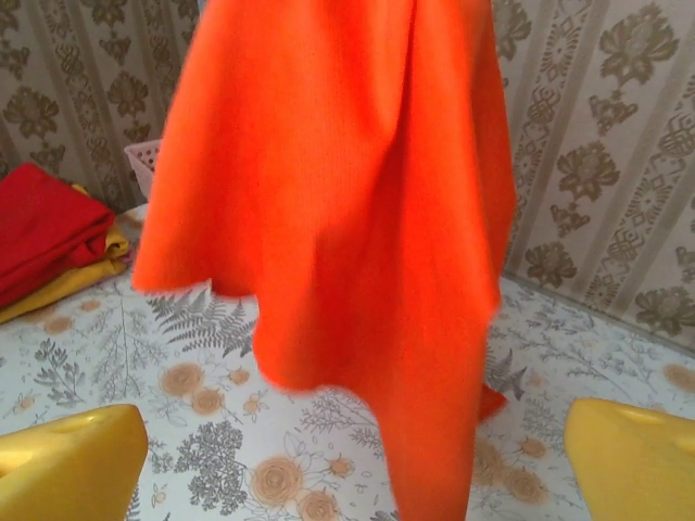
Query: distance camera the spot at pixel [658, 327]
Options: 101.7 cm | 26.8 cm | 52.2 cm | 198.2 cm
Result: 52.2 cm
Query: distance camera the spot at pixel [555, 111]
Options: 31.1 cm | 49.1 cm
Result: 49.1 cm
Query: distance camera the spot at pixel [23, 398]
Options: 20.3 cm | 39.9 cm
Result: 39.9 cm
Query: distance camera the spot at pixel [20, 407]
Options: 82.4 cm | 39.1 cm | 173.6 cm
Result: 39.1 cm
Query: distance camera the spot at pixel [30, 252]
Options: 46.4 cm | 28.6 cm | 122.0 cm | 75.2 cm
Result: 46.4 cm
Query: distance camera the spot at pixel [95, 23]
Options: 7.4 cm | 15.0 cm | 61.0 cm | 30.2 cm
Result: 61.0 cm
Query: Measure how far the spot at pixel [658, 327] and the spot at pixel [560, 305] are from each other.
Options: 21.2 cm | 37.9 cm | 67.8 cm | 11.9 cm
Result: 11.9 cm
